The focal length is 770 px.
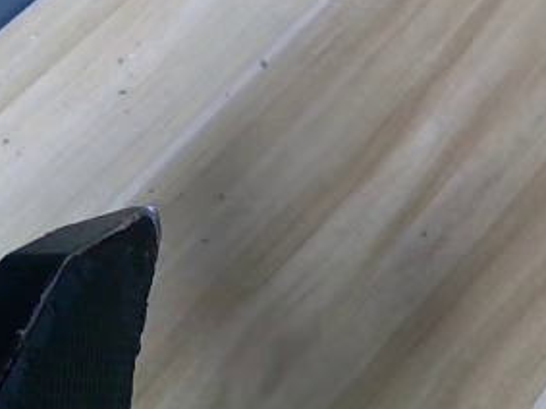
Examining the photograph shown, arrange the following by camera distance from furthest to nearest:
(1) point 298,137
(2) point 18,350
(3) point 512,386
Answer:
(1) point 298,137, (3) point 512,386, (2) point 18,350

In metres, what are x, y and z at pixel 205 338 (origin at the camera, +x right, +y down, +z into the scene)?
(-0.019, 0.039, 0.225)

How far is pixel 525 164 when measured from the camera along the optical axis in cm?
22.9

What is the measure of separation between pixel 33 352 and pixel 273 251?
164mm

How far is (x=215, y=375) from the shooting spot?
22.0 centimetres

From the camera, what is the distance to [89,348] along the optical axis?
8.3 centimetres

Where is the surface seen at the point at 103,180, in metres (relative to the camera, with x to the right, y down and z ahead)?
(-0.055, -0.008, 0.258)

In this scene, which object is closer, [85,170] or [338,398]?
[338,398]

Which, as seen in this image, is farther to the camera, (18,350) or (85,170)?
(85,170)

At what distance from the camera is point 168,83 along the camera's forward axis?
0.271 meters

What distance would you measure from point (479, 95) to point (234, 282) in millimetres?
99

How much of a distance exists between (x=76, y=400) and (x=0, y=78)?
234 mm

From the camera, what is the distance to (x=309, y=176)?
24.3 cm

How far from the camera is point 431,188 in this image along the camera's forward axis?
23.2cm

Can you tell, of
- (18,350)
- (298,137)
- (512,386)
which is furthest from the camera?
(298,137)

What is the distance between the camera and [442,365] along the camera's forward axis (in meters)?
0.207

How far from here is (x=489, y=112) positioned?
0.787ft

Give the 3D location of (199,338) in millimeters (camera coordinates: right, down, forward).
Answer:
(-21, 39, 226)

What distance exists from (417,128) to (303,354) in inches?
3.17

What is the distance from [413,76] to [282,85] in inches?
1.76

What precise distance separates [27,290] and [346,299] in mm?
153

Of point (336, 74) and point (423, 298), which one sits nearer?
point (423, 298)

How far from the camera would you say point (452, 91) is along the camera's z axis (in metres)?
0.247
